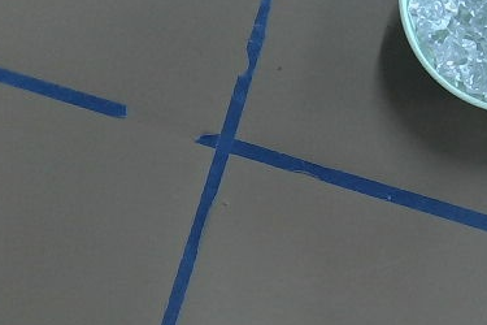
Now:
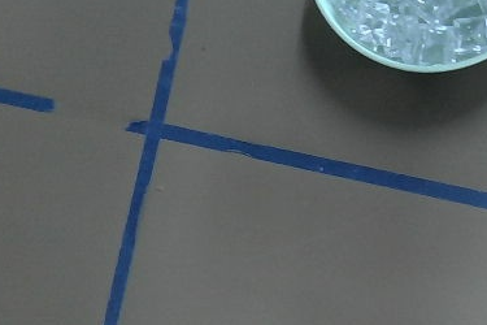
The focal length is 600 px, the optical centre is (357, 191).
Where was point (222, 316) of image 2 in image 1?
out of view
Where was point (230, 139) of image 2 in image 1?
[299, 160]
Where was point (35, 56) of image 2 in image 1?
[112, 62]
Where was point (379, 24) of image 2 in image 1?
[464, 60]
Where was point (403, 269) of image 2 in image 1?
[463, 305]
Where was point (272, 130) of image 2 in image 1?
[342, 155]
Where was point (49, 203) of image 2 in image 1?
[114, 208]
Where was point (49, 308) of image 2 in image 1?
[106, 313]
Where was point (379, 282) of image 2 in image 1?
[438, 316]
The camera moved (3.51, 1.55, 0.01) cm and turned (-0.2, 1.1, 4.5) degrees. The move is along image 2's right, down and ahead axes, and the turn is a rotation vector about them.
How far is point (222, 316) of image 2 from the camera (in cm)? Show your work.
Same point in image 1: out of view, so can't triangulate
Depth by eye ≈ 38.5 cm
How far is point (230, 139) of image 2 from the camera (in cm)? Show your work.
Same point in image 1: (299, 160)
Lens distortion: small
With the camera's turn undone = (299, 160) rotated by (0.2, -1.1, -4.5) degrees = (285, 163)
Disparity in x = 285 - 230 = 55 px
Pixels from centre = 285 - 357 = -72 px
Depth = (focal length · move right - pixels from centre · move ahead) / disparity = (600 · 3.51 - (-72) · 0.01) / 55 = (2106 - (-0.72)) / 55 = 2106.72 / 55 = 38.3 cm
